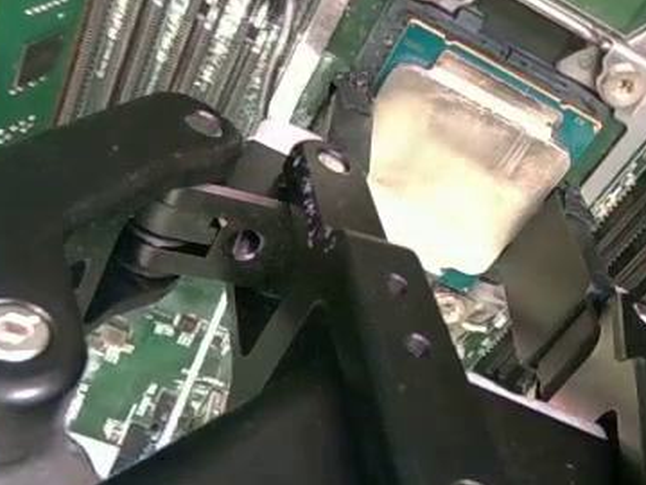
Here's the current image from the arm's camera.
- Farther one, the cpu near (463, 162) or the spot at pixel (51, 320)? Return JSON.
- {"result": "cpu near (463, 162)"}
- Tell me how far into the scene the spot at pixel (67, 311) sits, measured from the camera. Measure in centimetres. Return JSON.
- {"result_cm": 6.9}
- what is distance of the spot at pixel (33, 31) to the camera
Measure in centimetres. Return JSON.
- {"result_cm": 12.7}
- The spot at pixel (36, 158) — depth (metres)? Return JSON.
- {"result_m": 0.085}
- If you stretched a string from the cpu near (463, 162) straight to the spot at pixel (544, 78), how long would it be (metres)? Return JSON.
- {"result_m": 0.024}
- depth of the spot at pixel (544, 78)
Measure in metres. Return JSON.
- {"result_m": 0.139}
